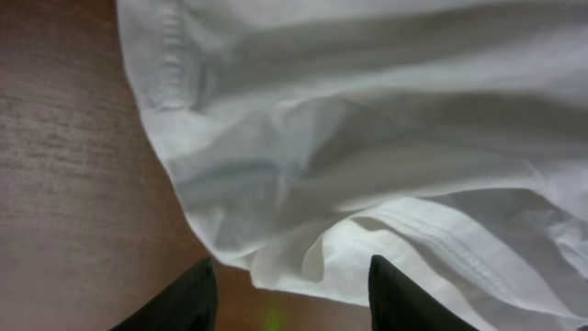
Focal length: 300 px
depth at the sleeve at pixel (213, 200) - 13 cm
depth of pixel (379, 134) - 13 cm
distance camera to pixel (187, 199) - 13 cm
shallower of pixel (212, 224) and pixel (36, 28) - pixel (36, 28)
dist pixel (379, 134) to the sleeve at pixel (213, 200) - 8 cm
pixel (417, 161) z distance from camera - 12 cm
